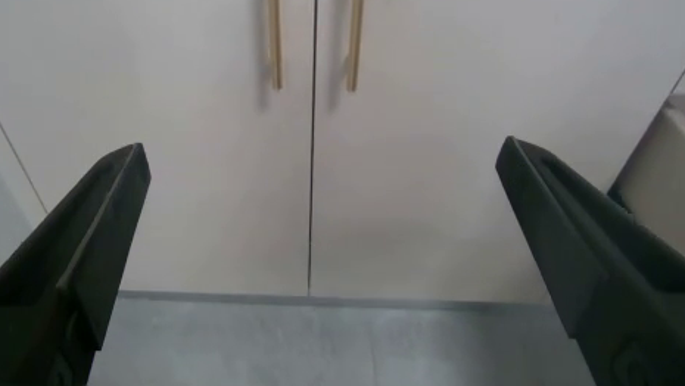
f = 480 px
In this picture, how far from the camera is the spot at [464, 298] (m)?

around 0.859 metres

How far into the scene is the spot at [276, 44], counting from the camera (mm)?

around 465 millimetres

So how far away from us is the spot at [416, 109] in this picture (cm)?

around 56.9 centimetres

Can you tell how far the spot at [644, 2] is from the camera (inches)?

around 19.2 inches

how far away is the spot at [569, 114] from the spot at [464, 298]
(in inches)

around 15.5 inches

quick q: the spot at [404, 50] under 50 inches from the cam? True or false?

true

